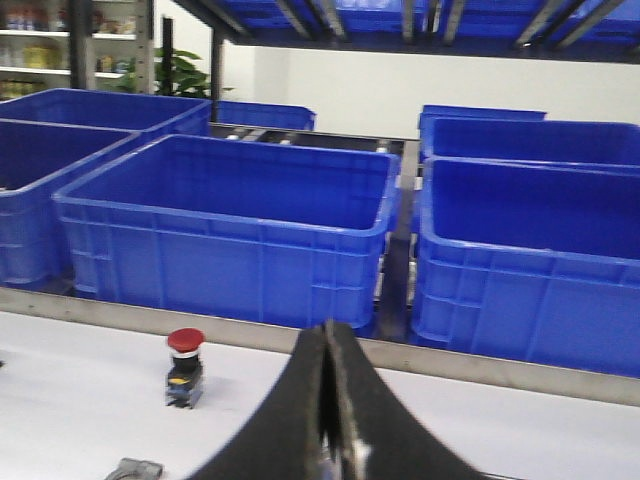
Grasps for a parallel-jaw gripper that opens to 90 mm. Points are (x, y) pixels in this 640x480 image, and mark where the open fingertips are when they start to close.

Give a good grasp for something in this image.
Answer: [[156, 366], [214, 360]]

